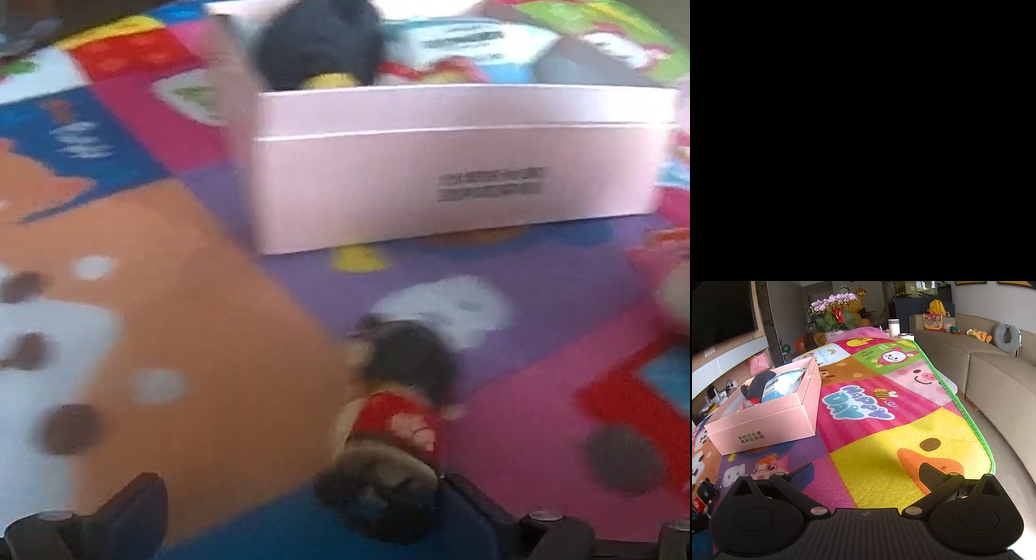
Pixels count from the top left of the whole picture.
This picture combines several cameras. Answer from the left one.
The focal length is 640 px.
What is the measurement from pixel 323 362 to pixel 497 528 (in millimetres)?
113

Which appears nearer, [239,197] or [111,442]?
[111,442]

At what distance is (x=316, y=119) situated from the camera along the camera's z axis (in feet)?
0.754

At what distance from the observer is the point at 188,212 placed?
0.289 metres

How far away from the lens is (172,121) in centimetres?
37.8

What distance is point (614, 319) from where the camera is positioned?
0.775 ft

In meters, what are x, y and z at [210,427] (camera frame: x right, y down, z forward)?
(-0.041, 0.044, 0.187)

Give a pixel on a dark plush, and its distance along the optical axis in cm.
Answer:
(319, 40), 34.1 cm

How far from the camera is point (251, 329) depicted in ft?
0.736

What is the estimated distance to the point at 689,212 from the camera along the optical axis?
31.2cm

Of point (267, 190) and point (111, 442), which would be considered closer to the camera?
point (111, 442)

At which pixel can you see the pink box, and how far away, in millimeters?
(456,172), 259 millimeters

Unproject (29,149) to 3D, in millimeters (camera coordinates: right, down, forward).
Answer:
(-192, -84, 353)

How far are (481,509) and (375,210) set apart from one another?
0.529 ft

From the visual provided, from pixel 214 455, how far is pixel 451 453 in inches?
2.77

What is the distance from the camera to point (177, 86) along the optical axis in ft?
1.431

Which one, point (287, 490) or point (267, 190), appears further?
point (267, 190)

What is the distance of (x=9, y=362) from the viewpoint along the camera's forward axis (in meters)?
0.205

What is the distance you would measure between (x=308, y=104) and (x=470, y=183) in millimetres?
79
